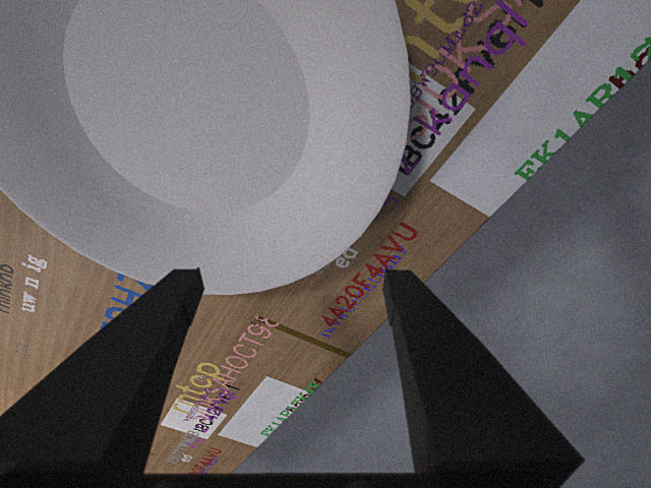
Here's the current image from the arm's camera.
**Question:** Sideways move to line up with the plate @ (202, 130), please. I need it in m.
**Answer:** Left: 0.046 metres

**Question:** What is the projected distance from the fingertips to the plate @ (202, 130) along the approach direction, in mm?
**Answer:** 76 millimetres

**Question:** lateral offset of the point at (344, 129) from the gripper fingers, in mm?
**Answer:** Right: 20 millimetres

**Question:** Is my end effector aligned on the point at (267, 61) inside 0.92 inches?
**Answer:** No

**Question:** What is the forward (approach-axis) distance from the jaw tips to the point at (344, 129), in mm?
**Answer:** 65 millimetres

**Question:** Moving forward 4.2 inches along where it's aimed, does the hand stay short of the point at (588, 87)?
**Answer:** No

